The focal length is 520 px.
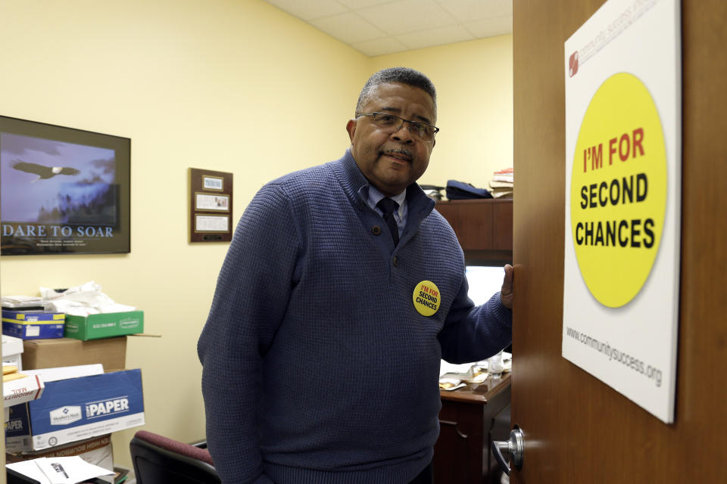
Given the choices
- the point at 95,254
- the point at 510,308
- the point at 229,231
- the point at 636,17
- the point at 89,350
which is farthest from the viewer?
the point at 229,231

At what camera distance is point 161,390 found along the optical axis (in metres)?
2.93

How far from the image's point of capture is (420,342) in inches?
51.5

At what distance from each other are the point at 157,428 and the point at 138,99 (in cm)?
180

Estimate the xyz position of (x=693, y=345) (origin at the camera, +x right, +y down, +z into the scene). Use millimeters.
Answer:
(311, 98, 492)

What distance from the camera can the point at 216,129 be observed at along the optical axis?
3.22m

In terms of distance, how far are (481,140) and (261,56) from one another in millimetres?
1842

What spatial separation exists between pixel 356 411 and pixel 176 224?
2.13 meters

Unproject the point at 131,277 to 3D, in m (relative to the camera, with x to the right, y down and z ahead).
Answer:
(-1.22, 0.19, 2.75)

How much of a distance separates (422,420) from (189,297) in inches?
84.2

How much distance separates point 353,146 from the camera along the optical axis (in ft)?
4.75

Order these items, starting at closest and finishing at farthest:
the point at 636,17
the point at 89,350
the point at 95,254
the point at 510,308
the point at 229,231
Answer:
the point at 636,17, the point at 510,308, the point at 89,350, the point at 95,254, the point at 229,231

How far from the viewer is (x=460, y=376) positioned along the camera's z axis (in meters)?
2.46

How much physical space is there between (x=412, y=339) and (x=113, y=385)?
1446mm

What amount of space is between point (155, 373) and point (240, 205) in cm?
117

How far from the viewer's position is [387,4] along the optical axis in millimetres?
3621

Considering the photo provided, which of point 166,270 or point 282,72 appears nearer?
point 166,270

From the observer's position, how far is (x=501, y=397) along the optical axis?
2.32m

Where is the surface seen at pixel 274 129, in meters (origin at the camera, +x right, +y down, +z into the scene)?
(-0.63, -0.79, 3.68)

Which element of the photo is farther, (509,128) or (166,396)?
(509,128)

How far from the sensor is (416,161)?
54.7 inches

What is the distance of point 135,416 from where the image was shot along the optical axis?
218 centimetres
